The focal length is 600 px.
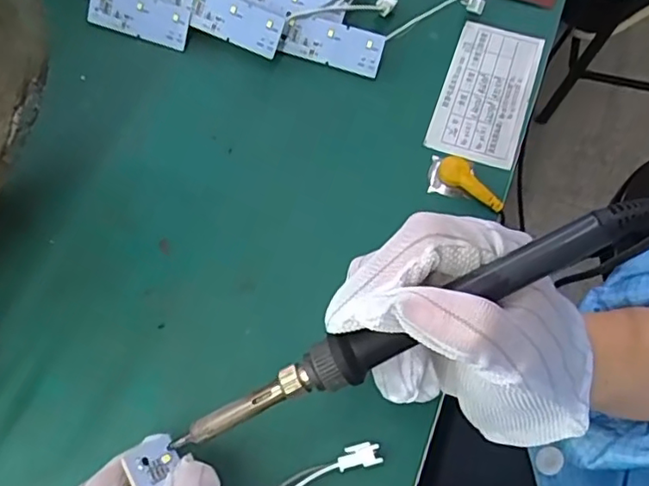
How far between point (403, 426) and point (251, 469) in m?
0.070

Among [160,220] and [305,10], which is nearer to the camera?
[160,220]

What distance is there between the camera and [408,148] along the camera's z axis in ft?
1.117

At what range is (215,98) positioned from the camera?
13.82 inches

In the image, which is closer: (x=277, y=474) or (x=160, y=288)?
(x=277, y=474)

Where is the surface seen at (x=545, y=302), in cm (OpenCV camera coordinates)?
(8.2, 2.2, 22.1)

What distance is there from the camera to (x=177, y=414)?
279mm

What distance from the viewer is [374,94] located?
1.164ft

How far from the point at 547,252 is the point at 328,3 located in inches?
8.98

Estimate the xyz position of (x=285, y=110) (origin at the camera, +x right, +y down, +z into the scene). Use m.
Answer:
(-0.022, -0.076, 0.342)

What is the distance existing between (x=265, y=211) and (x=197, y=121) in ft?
0.243

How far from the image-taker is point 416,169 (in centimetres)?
33.3

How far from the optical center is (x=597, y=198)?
1.189 m

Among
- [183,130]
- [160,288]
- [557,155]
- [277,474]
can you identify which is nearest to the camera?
[277,474]

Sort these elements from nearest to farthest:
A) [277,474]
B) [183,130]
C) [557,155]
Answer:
[277,474], [183,130], [557,155]

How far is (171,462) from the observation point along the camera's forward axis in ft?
0.791

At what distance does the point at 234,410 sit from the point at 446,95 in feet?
0.726

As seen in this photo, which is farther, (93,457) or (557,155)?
(557,155)

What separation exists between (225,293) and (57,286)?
0.085 metres

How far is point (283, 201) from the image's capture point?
319 mm

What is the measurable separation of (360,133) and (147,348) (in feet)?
0.532

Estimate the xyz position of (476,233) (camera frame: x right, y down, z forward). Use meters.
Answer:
(0.056, -0.004, 0.220)

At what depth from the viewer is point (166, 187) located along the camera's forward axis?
0.326 metres
